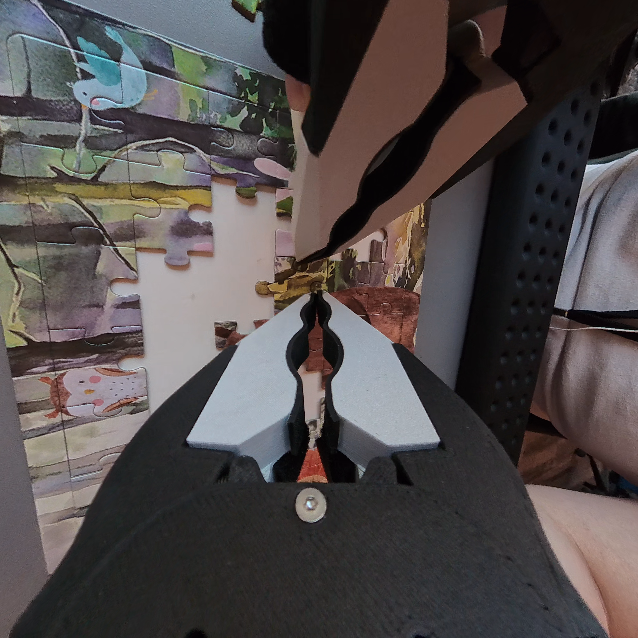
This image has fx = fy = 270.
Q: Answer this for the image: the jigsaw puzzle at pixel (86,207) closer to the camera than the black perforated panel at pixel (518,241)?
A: Yep.
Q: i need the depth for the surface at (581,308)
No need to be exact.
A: About 26 centimeters from the camera.
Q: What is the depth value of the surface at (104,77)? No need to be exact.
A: It's 10 centimeters away.
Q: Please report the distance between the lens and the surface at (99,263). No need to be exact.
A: Roughly 11 centimeters.
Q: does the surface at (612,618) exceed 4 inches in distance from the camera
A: Yep.
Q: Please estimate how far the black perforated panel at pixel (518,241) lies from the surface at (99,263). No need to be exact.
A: The distance is about 26 centimeters.
